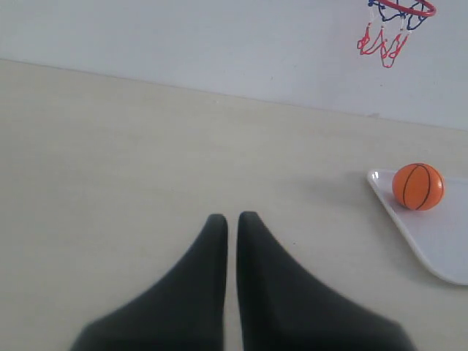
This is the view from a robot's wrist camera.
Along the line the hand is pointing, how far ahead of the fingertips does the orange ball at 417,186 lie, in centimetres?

30.7

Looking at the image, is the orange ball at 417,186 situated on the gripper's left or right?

right

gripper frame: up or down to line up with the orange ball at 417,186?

down

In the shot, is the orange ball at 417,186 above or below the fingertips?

above

